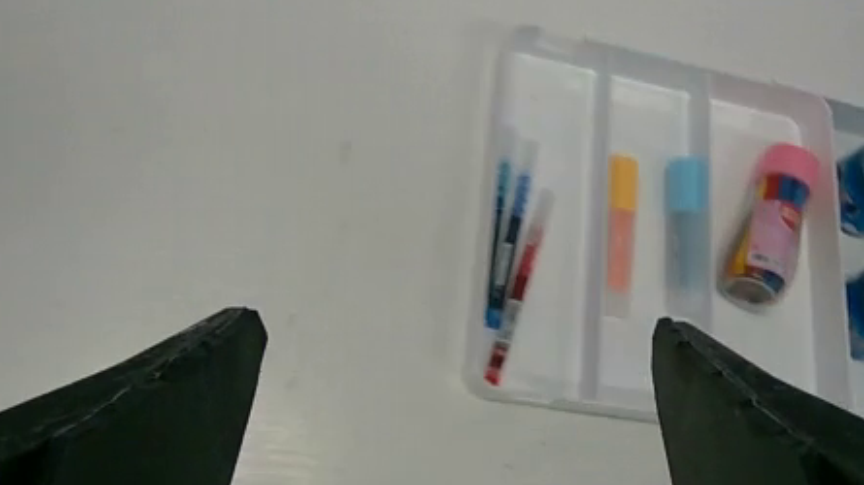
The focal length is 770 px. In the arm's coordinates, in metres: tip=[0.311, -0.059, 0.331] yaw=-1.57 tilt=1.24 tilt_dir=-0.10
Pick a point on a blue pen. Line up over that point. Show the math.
Blue pen: at (503, 262)
Spot straight below the gripper: (318, 456)
Error right in the picture ≈ 0.110 m
Error up in the picture ≈ 0.128 m
Picture right, in the arm's axes = (cos(yaw), sin(yaw)) = (cos(-1.57), sin(-1.57)) = (0.001, -1.000)
Picture up, in the arm's axes = (-sin(yaw), cos(yaw)) = (1.000, 0.001)
Move = error right * picture right + error up * picture up = 0.110 * (0.001, -1.000) + 0.128 * (1.000, 0.001) = (0.128, -0.110) m
Target = tip + move = (0.311, -0.059) + (0.128, -0.110) = (0.439, -0.169) m
Length of the move = sqrt(0.128^2 + (-0.110)^2) = 0.169 m
Lined up already (within 0.02 m)? 0.169 >= 0.02, so no
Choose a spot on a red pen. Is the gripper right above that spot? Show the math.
Red pen: at (536, 227)
Spot straight below the gripper: (318, 456)
Error right in the picture ≈ 0.134 m
Error up in the picture ≈ 0.156 m
Picture right, in the arm's axes = (cos(yaw), sin(yaw)) = (cos(-1.57), sin(-1.57)) = (0.001, -1.000)
Picture up, in the arm's axes = (-sin(yaw), cos(yaw)) = (1.000, 0.001)
Move = error right * picture right + error up * picture up = 0.134 * (0.001, -1.000) + 0.156 * (1.000, 0.001) = (0.156, -0.134) m
Target = tip + move = (0.311, -0.059) + (0.156, -0.134) = (0.467, -0.193) m
Length of the move = sqrt(0.156^2 + (-0.134)^2) = 0.206 m
Lined up (within 0.02 m)? 0.206 >= 0.02, so no
